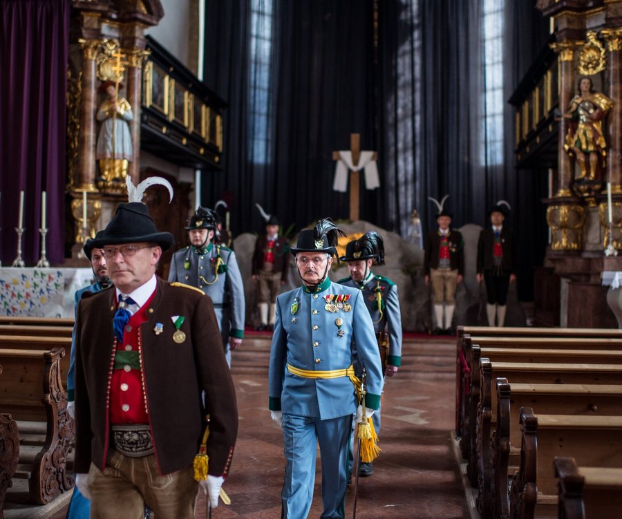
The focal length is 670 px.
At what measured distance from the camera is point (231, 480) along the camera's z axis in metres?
4.23

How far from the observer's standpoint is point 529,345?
4.89 m

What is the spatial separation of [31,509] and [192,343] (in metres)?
2.13

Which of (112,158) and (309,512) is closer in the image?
(309,512)

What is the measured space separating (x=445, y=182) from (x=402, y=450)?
10343 millimetres

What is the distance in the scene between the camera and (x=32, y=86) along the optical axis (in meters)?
8.80

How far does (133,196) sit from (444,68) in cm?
1357

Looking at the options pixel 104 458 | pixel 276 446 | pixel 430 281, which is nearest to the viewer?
pixel 104 458

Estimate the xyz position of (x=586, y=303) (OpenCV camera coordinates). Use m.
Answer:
(3.42, 0.54, 8.30)

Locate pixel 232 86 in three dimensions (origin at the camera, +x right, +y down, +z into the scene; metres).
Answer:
(-1.76, -3.88, 14.95)

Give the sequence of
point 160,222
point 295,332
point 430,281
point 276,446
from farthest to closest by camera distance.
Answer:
point 160,222, point 430,281, point 276,446, point 295,332

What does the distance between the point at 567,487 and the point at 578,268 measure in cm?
708

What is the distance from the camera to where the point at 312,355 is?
3.16 metres

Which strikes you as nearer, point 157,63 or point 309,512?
point 309,512

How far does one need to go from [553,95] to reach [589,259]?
2.87 metres

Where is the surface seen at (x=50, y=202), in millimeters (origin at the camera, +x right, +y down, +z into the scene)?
(-3407, -742, 8742)

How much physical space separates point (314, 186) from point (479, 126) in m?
3.87

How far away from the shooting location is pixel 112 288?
2.27 meters

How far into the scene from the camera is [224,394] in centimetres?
214

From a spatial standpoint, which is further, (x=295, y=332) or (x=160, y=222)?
(x=160, y=222)

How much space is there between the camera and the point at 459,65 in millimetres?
14688

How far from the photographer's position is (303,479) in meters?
2.99

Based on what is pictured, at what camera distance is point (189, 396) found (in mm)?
2139
